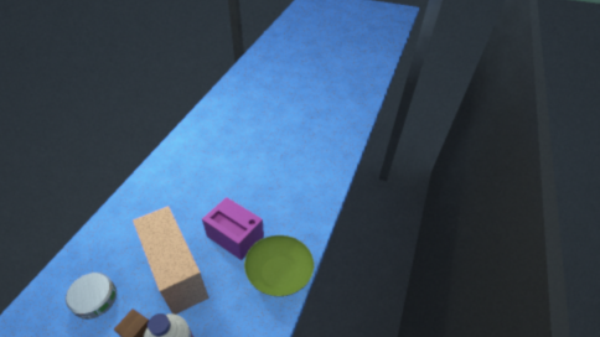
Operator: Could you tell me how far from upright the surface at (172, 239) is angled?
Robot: ~90°
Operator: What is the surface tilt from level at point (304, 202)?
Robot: ~0°
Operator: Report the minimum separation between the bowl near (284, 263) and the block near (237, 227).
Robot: ~1.1 cm
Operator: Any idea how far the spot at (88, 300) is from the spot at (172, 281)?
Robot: ~18.6 cm
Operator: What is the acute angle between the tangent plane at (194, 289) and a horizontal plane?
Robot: ~90°
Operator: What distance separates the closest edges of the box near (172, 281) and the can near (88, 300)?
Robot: ~8.0 cm
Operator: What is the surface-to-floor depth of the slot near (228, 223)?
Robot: ~1.3 cm
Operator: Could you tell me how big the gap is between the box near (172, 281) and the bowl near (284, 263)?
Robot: ~7.9 cm
